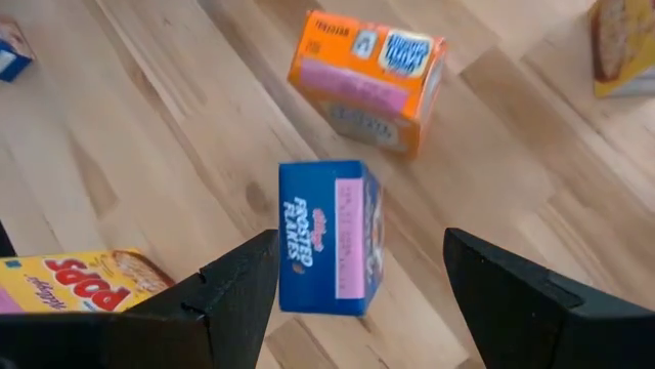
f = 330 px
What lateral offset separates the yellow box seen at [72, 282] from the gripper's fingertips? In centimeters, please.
Should be 19.5 cm left.
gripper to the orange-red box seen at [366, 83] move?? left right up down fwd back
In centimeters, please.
0.5 cm right, 4.5 cm up and 6.9 cm forward to reach the orange-red box seen at [366, 83].
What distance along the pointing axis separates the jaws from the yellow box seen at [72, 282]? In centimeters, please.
9.6 cm or so.
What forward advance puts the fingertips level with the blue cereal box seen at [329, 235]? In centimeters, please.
Approx. 4.1 cm.
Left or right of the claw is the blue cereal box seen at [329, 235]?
I'd say left.
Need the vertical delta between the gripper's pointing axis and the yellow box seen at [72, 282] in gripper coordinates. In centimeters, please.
9.0 cm down.
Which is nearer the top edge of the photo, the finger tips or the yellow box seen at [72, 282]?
The finger tips are closer to the top edge than the yellow box seen at [72, 282].
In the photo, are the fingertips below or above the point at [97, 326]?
The fingertips appear above the point at [97, 326] in the photo.
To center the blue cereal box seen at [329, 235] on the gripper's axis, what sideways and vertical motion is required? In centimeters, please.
In the gripper's frame, pointing the fingers straight at the blue cereal box seen at [329, 235] calls for a shift of 1.3 cm left and 2.0 cm down.
